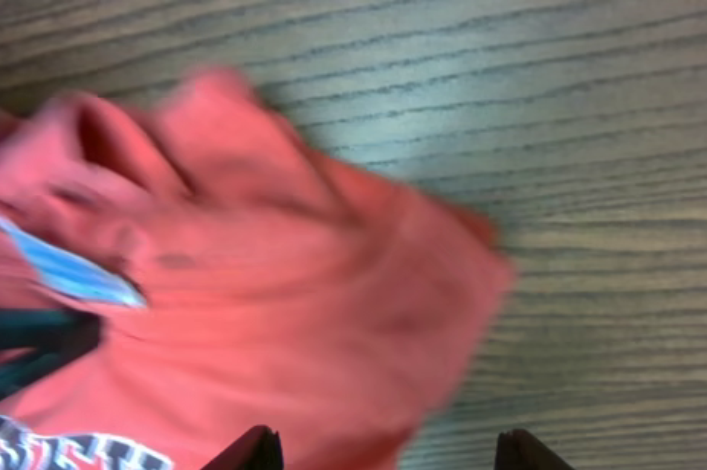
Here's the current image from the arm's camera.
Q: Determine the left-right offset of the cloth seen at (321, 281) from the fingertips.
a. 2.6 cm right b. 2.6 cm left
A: b
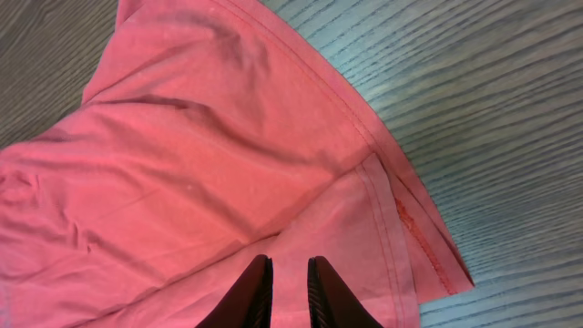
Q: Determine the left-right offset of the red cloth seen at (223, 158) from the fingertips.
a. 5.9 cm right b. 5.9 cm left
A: b
